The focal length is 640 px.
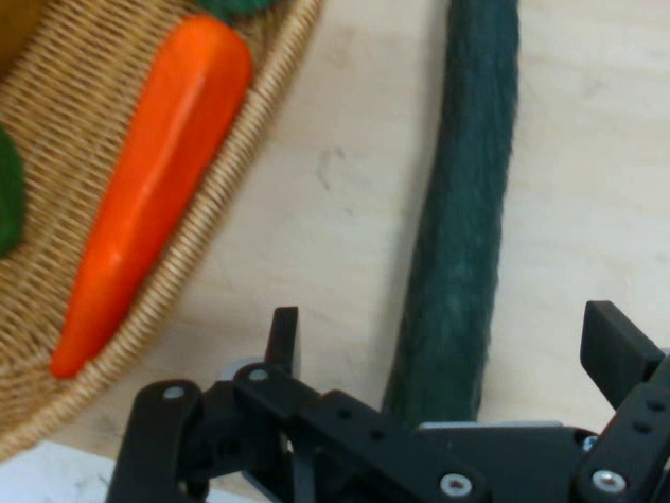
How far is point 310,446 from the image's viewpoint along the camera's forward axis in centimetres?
11.7

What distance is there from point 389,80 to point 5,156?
0.188 meters

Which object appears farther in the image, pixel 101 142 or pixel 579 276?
pixel 101 142

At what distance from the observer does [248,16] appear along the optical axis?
0.324 m

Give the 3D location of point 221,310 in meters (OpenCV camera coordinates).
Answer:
(-0.054, 0.028, 0.304)

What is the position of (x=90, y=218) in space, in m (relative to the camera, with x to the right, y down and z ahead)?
(-0.120, -0.016, 0.316)

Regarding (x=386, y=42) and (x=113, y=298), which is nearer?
(x=113, y=298)

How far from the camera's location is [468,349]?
26.5cm

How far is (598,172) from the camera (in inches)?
11.84

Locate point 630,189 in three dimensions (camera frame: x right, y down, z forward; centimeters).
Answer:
(13.6, -2.9, 29.7)

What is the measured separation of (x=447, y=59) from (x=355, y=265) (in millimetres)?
110

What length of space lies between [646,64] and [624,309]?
0.396 feet

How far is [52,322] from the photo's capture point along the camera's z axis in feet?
1.001

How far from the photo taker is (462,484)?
9.5 centimetres

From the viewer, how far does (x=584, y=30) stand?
319 millimetres

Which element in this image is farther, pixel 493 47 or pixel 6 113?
pixel 6 113

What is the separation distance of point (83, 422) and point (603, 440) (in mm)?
256

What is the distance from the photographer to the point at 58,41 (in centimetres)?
34.0

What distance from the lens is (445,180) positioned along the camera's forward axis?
11.24 inches

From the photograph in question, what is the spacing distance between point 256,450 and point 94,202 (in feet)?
0.718

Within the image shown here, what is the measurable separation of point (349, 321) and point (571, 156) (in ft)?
0.427
